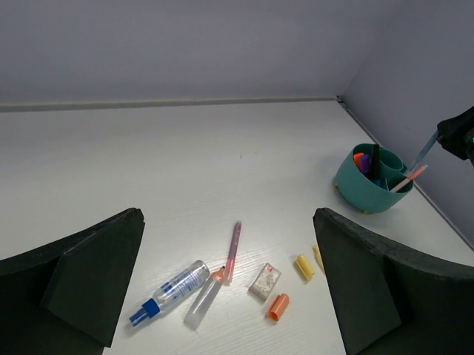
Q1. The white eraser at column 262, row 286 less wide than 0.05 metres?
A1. Yes.

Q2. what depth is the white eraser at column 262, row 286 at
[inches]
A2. About 18.4 inches.

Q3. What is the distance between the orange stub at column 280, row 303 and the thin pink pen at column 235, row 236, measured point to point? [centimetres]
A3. About 13.6 centimetres.

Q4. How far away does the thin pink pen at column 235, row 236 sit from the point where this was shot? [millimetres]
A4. About 523 millimetres.

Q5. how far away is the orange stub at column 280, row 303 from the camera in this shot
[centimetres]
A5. About 45.3 centimetres.

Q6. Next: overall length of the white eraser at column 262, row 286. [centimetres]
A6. About 5.3 centimetres.

